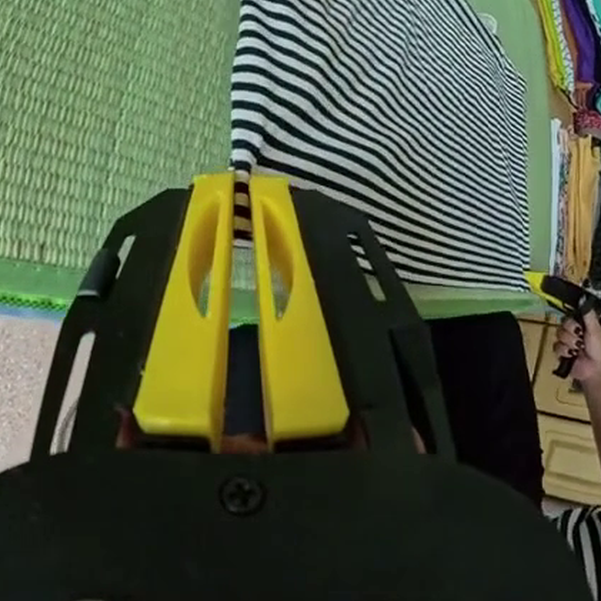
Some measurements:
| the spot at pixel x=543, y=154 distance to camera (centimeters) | 70 |
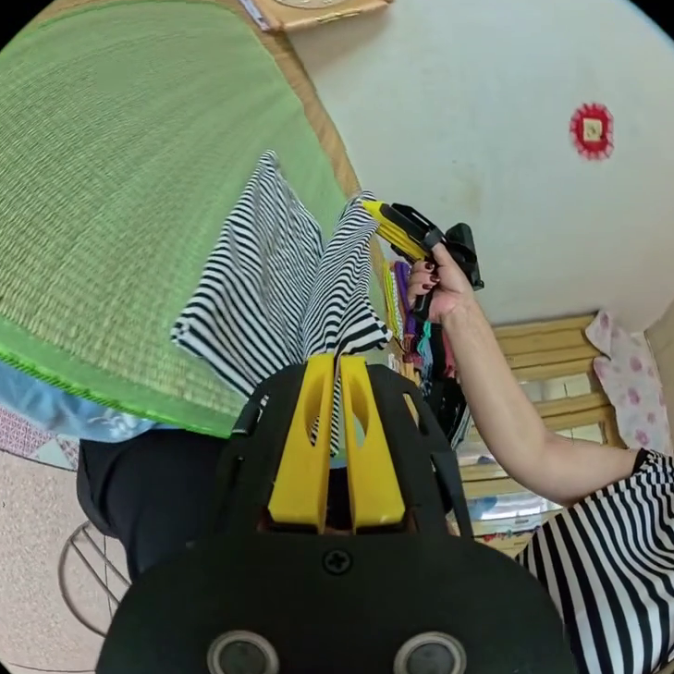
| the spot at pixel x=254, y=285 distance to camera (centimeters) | 25 |
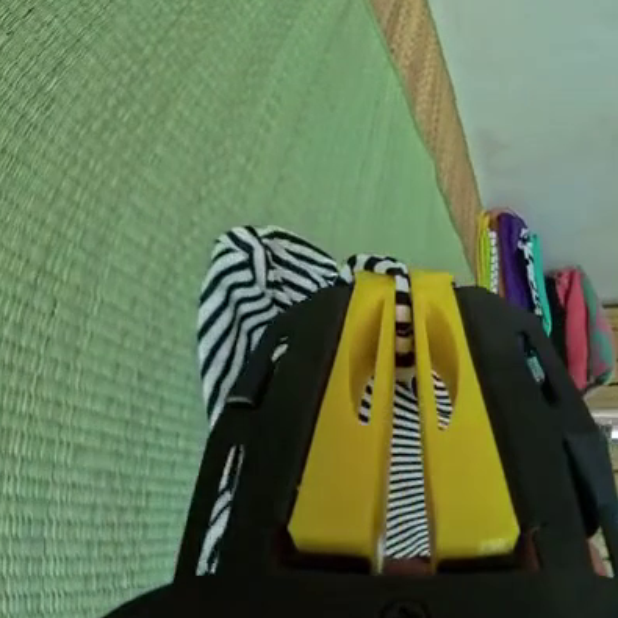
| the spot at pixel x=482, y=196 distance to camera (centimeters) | 109 |
